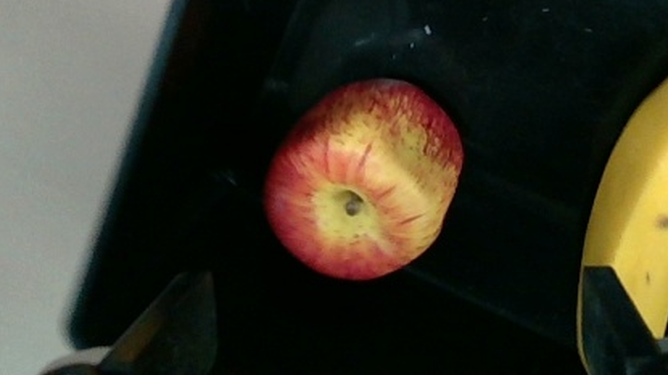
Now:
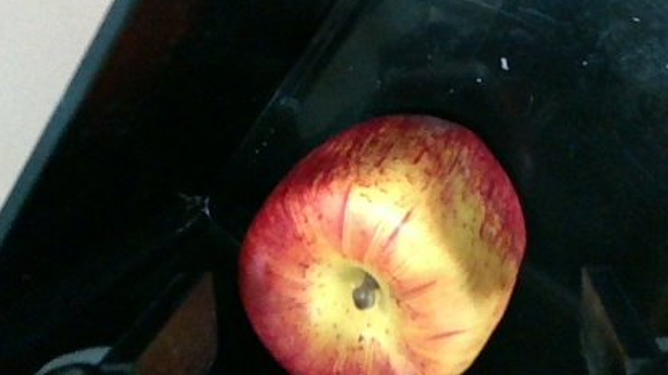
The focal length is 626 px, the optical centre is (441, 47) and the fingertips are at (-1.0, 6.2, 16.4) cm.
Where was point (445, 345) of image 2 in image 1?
[411, 226]
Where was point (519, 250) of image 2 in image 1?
[456, 158]
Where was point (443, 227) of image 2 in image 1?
[395, 151]
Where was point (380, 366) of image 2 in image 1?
[373, 250]
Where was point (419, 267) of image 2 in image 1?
[382, 179]
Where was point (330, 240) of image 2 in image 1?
[322, 174]
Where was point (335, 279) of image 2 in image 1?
[331, 199]
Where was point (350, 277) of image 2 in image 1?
[341, 197]
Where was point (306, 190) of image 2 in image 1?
[299, 145]
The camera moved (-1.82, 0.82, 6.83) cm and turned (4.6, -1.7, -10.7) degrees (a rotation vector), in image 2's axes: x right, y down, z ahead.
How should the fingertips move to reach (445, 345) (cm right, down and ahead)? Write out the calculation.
In image 1: (411, 226)
Lens distortion: small
Corrected for the turn = (411, 226) rotated by (-4.6, 1.7, 10.7) degrees = (391, 274)
Shift in y = 274 - 345 = -71 px
Pixels from centre = 274 - 47 = 227 px
Depth = (focal length × move down - pixels from centre × move ahead) / shift = (626 × 0.82 - 227 × 6.83) / (-71) = (513.32 - 1550.41) / (-71) = -1037.09 / (-71) = 14.6 cm
Right of the camera = (x - centre x) × depth / focal length = (445 - 441) × 14.6 / 626 = 0.1 cm
Down from the camera = (y - centre y) × depth / focal length = (345 - 47) × 14.6 / 626 = 7.0 cm
Offset = (right, down, depth) - fingertips = (0.1, 7.0, 14.6) - (-1.0, 6.2, 16.4) = (1.1, 0.8, -1.8) cm
Is that point where the fingertips would close? yes
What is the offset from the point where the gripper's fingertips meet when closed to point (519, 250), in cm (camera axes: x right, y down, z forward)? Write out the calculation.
In image 1: (456, 158)
Lens distortion: small
Corrected for the turn = (456, 158) rotated by (-4.6, 1.7, 10.7) degrees = (449, 213)
Shift in x = 449 - 519 = -70 px
Pixels from centre = 449 - 441 = 8 px
Depth = (focal length × move right - pixels from centre × move ahead) / shift = (626 × (-1.82) - 8 × 6.83) / (-70) = (-1139.32 - 54.64) / (-70) = -1193.96 / (-70) = 17.1 cm
Right of the camera = (x - centre x) × depth / focal length = (519 - 441) × 17.1 / 626 = 2.1 cm
Down from the camera = (y - centre y) × depth / focal length = (250 - 47) × 17.1 / 626 = 5.5 cm
Offset = (right, down, depth) - fingertips = (2.1, 5.5, 17.1) - (-1.0, 6.2, 16.4) = (3.1, -0.7, 0.7) cm
Is that point where the fingertips would close? maybe
